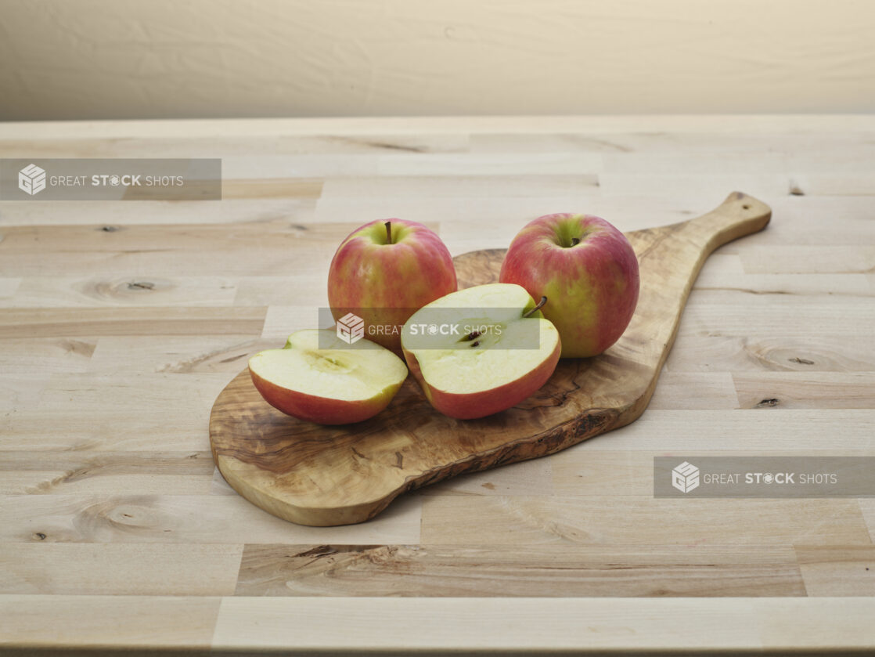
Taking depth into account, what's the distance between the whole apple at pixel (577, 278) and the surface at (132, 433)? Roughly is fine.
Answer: 242 mm
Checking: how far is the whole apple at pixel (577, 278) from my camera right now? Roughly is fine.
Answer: 636 mm
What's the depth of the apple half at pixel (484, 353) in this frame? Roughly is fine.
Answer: 618 mm
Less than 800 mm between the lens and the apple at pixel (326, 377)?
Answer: Yes
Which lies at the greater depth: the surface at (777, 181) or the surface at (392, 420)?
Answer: The surface at (777, 181)
